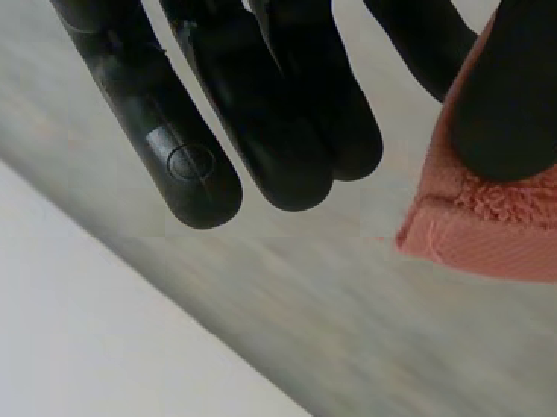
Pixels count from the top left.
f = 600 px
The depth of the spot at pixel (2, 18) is 77.3 cm.
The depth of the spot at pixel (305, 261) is 59.7 cm.
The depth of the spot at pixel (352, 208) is 57.8 cm.
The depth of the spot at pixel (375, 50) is 57.4 cm.
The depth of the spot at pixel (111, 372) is 58.0 cm.
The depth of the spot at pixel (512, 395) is 51.0 cm.
